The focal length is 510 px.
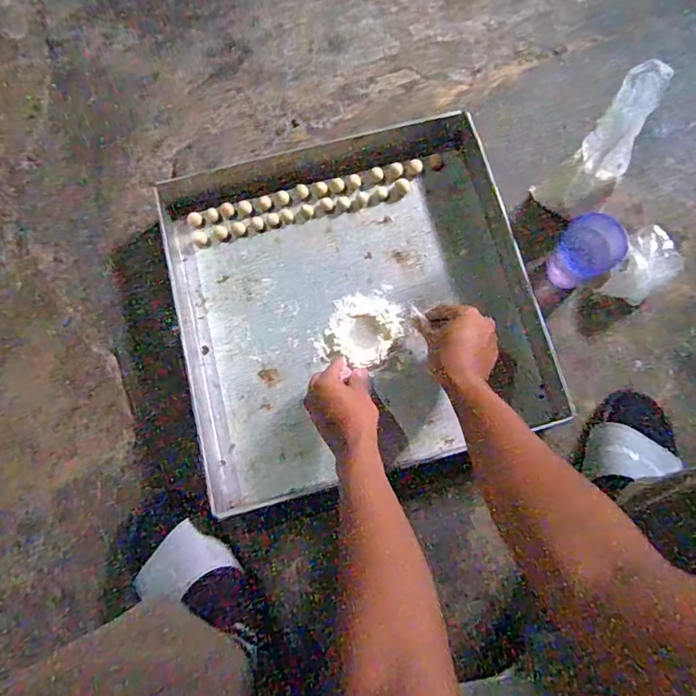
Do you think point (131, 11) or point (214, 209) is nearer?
point (214, 209)

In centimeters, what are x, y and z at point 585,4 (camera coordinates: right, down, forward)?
(38.1, -55.0, 79.1)

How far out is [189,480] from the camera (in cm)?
66.9

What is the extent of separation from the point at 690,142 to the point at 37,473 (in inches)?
40.25

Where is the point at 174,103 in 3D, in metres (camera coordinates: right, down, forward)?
(-0.268, -0.380, 0.793)

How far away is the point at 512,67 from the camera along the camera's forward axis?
78.3 centimetres

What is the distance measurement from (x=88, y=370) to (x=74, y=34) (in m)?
0.55

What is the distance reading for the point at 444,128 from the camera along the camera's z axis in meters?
0.72

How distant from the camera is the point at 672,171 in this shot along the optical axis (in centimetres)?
72.0

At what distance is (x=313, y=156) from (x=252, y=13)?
277mm

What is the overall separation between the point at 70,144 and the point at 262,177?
303 mm

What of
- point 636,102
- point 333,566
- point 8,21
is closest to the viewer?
point 333,566

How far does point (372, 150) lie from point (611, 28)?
43.0cm

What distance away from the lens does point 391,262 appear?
0.73 meters

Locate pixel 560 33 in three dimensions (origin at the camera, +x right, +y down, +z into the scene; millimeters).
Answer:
(339, -502, 789)

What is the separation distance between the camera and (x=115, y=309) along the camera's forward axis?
73.1 cm

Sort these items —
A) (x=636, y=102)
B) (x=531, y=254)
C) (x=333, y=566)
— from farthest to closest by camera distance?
(x=531, y=254), (x=636, y=102), (x=333, y=566)

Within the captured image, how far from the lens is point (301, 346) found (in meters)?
0.71

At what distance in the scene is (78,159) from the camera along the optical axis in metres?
0.78

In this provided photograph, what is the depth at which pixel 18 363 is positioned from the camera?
73.6cm

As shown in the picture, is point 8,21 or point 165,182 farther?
point 8,21

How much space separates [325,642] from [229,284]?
474mm
